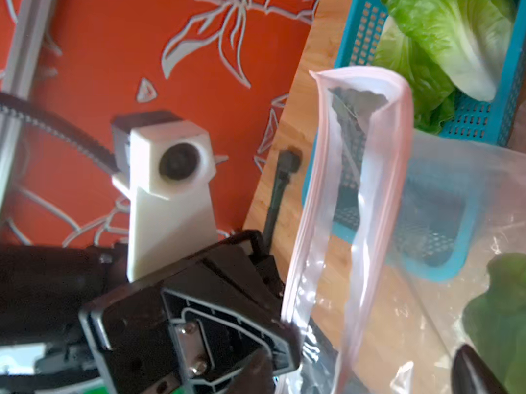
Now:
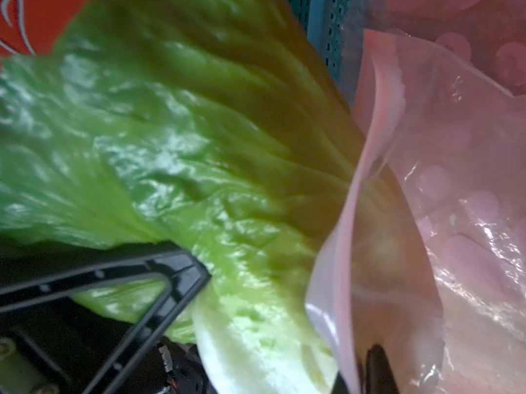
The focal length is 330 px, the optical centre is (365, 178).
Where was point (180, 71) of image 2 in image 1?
moved
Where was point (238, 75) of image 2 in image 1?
moved
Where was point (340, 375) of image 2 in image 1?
moved
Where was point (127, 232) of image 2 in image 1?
moved
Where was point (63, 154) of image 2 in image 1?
moved
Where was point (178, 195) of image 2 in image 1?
moved
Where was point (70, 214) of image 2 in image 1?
moved
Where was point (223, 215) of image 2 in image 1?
moved
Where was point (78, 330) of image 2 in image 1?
moved
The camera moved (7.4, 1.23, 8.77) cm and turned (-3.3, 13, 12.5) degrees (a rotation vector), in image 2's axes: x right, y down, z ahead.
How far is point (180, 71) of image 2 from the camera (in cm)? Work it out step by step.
In image 1: it moved, so can't triangulate
Depth ≈ 8.2 cm
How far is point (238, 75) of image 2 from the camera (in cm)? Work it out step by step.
In image 1: it moved, so can't triangulate
Depth ≈ 8.7 cm
